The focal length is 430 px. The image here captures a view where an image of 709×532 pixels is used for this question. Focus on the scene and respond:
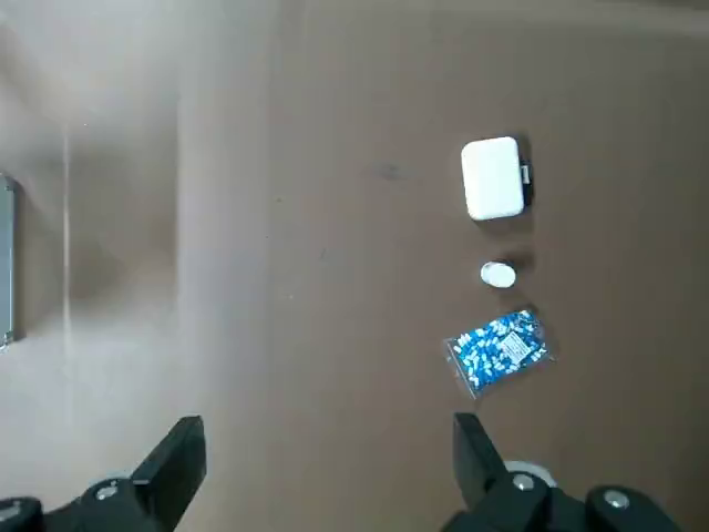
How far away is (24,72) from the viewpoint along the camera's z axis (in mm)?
604

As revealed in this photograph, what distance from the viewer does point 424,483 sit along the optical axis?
2.144 feet

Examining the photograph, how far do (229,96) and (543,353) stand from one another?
0.585 m

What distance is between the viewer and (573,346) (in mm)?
640

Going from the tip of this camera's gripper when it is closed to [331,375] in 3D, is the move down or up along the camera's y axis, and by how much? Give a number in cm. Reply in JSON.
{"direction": "down", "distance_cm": 10.5}

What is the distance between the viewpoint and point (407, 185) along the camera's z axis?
620 mm

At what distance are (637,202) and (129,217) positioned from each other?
74.3cm

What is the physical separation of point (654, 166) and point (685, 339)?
0.264 m

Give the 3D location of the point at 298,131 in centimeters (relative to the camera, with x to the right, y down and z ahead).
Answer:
(-8.2, -19.5, 61.3)

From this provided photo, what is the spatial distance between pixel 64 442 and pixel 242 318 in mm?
333

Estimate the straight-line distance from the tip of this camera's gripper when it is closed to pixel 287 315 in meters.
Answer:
0.486

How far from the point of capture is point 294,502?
65.4 centimetres

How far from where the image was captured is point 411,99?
0.612 m

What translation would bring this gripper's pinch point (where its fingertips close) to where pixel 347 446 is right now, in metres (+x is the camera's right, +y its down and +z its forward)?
(-0.005, 0.215, 0.492)

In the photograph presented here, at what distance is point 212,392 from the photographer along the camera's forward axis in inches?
25.19

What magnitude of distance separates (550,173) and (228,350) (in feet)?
1.765

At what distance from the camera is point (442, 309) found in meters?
0.634

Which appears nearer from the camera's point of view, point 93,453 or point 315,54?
point 315,54

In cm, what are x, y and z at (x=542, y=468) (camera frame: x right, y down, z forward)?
(28.6, 30.8, 65.3)

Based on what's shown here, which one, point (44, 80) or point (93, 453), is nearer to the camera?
point (44, 80)

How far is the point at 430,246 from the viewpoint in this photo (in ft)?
2.057

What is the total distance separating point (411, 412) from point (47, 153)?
0.653 metres

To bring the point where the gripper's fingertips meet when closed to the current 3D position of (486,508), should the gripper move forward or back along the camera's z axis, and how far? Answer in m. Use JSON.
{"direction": "back", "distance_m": 0.070}

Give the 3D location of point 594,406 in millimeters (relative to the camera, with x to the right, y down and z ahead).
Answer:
(362, 210, 647)
